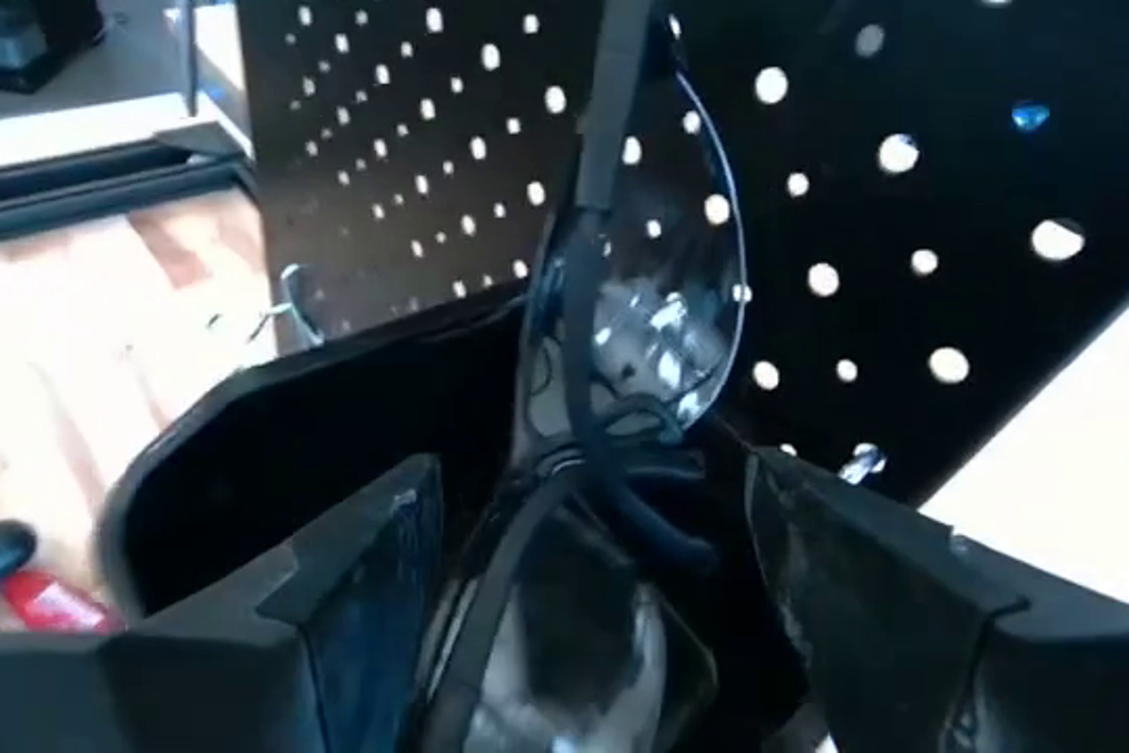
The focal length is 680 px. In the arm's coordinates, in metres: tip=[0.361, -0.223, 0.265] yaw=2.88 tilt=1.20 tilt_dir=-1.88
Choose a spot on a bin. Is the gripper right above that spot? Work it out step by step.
Bin: at (339, 438)
Spot straight below the gripper: below the picture
Error right in the picture ≈ -0.046 m
Error up in the picture ≈ 0.023 m
Picture right, in the arm's axes = (cos(yaw), sin(yaw)) = (cos(2.88), sin(2.88)) = (-0.966, 0.259)
Picture up, in the arm's axes = (-sin(yaw), cos(yaw)) = (-0.259, -0.966)
Move = error right × picture right + error up × picture up = -0.046 × (-0.966, 0.259) + 0.023 × (-0.259, -0.966) = (0.038, -0.034) m
Target = tip + move = (0.361, -0.223) + (0.038, -0.034) = (0.399, -0.257) m
Length of the move = √(0.038² + (-0.034)²) = 0.051 m
Lined up (within 0.02 m)? 0.051 ≥ 0.02, so no
